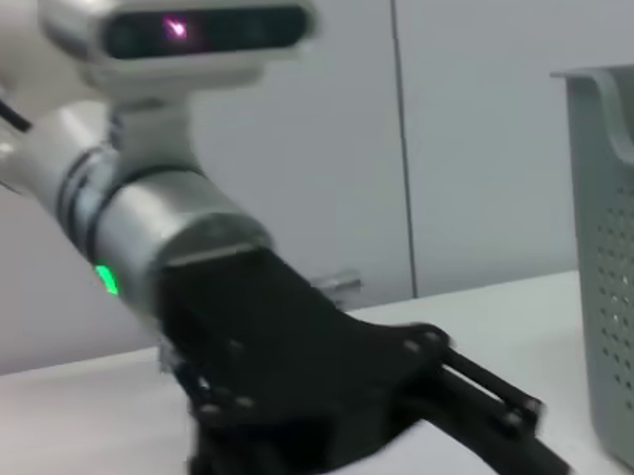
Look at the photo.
Q1. What's the z-distance of the surface at x=156, y=322 from the camera? Reply in plain English.
A1. The surface at x=156, y=322 lies at roughly 361 mm from the camera.

Q2. Straight-line distance, the surface at x=532, y=472 to the surface at x=594, y=11? Reply in plain English.
A2. The estimated distance from the surface at x=594, y=11 to the surface at x=532, y=472 is 616 mm.

Q3. If I'm looking through this camera, how far away is the surface at x=407, y=278? Reply in plain English.
A3. The surface at x=407, y=278 has a depth from the camera of 855 mm.

Q4. Identify the one closer to the camera: the surface at x=532, y=472 or the surface at x=536, y=376. Reply in plain English.
A4. Measured from the camera, the closer of the surface at x=532, y=472 and the surface at x=536, y=376 is the surface at x=532, y=472.

Q5. The surface at x=600, y=183 or the surface at x=375, y=11: which one is farther away from the camera? Reply in plain English.
A5. Between the surface at x=375, y=11 and the surface at x=600, y=183, the one that lies farther from the camera is the surface at x=375, y=11.

